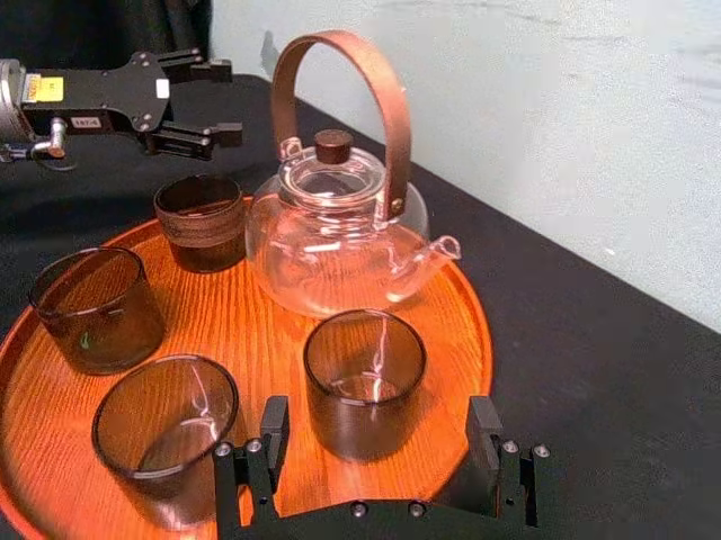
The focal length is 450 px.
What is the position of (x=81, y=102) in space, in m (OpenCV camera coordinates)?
(-0.206, -0.128, 0.322)

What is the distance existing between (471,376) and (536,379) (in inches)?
1.85

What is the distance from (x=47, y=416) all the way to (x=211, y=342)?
0.104m

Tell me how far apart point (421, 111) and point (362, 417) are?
1.356 feet

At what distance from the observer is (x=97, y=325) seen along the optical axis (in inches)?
10.44

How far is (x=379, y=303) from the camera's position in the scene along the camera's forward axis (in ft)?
1.042

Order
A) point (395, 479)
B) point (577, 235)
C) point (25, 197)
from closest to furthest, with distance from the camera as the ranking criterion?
1. point (395, 479)
2. point (577, 235)
3. point (25, 197)

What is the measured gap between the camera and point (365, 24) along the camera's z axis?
546 millimetres

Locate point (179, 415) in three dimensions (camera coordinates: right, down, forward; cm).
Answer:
(-10.7, 8.1, 25.7)

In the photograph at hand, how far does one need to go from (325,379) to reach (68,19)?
3.060 feet

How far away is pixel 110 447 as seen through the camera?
0.693 feet

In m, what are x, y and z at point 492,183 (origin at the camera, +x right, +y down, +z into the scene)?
(0.141, -0.101, 0.480)

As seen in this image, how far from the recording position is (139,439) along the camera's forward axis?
24.0cm

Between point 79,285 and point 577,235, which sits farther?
point 577,235

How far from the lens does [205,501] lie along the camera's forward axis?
0.211 metres

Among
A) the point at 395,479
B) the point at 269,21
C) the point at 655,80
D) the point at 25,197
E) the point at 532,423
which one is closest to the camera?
the point at 395,479

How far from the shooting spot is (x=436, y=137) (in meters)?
0.523

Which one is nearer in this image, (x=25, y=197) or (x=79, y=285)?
(x=79, y=285)

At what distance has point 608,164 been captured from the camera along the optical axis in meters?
0.370

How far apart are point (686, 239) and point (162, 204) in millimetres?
418

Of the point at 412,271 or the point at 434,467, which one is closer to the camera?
the point at 434,467

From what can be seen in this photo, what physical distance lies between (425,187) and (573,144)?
0.169 meters

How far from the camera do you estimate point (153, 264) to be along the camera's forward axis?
1.261 ft
